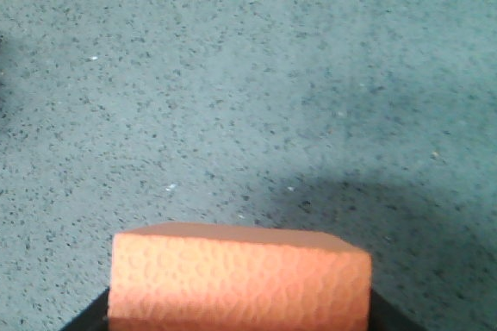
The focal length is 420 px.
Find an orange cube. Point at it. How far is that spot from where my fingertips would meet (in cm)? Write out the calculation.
Where the fingertips would meet: pixel (244, 313), depth ≈ 11.7 cm
Orange cube: pixel (234, 319), depth ≈ 9.7 cm
Ahead = object depth - fingertip depth = 9.7 - 11.7 = -2.0 cm
Right of the fingertips ≈ -0.3 cm
Down from the fingertips ≈ -0.4 cm
Distance = √(ahead² + right² + down²) = √((-2.0)² + (-0.3)² + (-0.4)²) = 2.1 cm
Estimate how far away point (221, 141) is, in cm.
23.9
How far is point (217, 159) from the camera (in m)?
0.24
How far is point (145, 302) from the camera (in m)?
0.10
